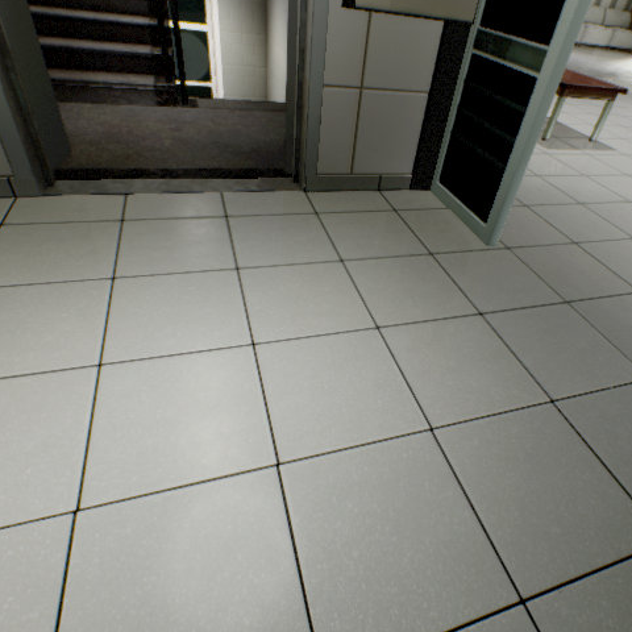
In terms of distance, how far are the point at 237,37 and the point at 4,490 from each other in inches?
317

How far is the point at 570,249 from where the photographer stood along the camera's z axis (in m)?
2.35

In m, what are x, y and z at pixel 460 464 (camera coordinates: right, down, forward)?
(0.44, 0.45, 1.26)

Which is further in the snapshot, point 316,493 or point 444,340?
point 444,340

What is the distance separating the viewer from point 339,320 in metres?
1.73

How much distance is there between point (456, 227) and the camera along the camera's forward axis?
2453 mm

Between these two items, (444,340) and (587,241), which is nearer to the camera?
(444,340)

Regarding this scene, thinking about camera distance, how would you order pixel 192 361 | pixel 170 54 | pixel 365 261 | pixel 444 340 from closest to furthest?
pixel 192 361
pixel 444 340
pixel 365 261
pixel 170 54

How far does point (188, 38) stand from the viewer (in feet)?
23.9

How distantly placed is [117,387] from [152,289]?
0.52 metres

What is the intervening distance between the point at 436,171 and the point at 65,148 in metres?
2.31

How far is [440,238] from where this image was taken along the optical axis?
233 cm

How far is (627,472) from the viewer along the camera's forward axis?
1263 mm

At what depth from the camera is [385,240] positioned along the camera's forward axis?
2265 mm

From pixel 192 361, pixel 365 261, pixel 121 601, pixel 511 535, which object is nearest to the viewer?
pixel 121 601

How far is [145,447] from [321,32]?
6.74ft

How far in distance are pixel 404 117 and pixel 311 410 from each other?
6.42 feet

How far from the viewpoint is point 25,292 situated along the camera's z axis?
1742 mm

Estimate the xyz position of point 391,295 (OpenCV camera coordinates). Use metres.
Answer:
(0.35, -0.09, 1.89)

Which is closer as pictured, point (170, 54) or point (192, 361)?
point (192, 361)

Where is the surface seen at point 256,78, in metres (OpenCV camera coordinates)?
(-1.06, -4.34, 7.73)

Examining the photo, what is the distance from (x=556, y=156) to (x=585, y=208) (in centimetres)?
119

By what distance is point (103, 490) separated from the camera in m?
1.17
